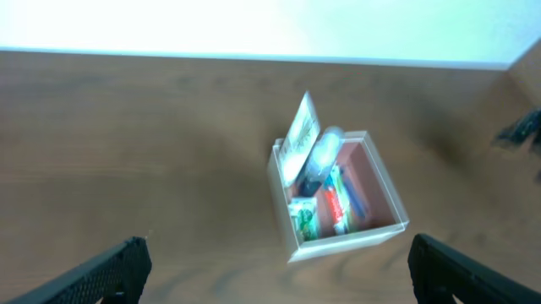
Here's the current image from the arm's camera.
approach-axis distance from the fingertips to the bottle (mm) = 334
the bottle left-right relation to gripper = right
